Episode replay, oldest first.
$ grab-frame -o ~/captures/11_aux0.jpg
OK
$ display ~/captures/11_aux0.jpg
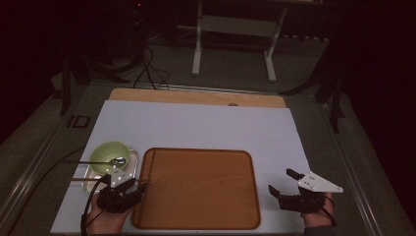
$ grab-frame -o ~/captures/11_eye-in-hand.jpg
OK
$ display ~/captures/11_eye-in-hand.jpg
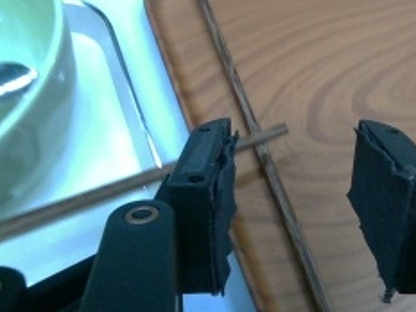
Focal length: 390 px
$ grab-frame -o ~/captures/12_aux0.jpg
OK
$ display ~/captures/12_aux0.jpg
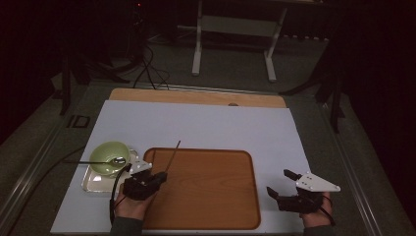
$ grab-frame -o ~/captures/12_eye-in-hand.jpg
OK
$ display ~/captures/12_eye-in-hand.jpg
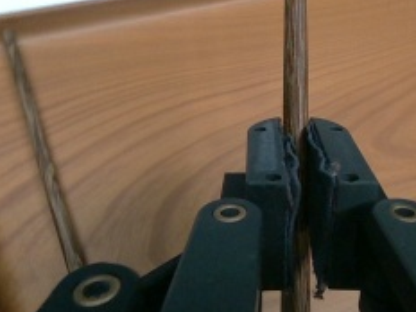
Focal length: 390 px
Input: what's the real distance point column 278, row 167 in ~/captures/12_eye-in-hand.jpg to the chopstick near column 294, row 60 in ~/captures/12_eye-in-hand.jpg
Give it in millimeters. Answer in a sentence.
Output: It comes to 38mm.
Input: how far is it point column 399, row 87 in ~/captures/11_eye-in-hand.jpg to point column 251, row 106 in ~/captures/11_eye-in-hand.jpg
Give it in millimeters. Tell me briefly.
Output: Roughly 75mm.
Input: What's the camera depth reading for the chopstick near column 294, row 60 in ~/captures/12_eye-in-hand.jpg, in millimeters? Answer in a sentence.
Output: The chopstick near column 294, row 60 in ~/captures/12_eye-in-hand.jpg sits about 104mm away.
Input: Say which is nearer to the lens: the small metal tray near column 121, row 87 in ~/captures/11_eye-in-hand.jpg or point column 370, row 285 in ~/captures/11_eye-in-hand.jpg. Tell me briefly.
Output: point column 370, row 285 in ~/captures/11_eye-in-hand.jpg
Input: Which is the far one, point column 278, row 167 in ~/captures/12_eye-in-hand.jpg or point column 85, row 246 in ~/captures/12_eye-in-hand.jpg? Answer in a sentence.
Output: That's point column 85, row 246 in ~/captures/12_eye-in-hand.jpg.
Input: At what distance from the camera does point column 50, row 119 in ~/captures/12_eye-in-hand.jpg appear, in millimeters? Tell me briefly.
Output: 167mm or so.
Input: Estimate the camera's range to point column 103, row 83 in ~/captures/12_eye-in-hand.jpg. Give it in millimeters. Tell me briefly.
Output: Depth: 179mm.
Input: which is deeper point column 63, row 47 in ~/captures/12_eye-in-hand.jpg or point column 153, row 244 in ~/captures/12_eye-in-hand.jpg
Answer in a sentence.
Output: Point column 63, row 47 in ~/captures/12_eye-in-hand.jpg is the more distant one.
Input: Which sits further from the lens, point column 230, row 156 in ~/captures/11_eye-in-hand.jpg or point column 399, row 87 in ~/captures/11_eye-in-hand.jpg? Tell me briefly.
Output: Point column 399, row 87 in ~/captures/11_eye-in-hand.jpg, I'd say.
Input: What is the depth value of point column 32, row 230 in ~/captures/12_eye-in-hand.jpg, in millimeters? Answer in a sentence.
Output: I'd say 147mm.
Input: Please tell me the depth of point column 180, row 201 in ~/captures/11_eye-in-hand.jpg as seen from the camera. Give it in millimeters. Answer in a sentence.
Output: It's roughly 79mm from the lens.
